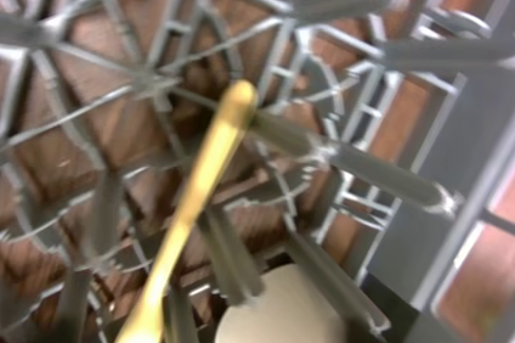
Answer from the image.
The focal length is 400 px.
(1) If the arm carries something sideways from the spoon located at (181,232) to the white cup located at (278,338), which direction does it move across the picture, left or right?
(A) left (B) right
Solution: B
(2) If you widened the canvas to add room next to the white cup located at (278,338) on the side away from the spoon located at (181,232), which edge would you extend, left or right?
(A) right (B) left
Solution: A
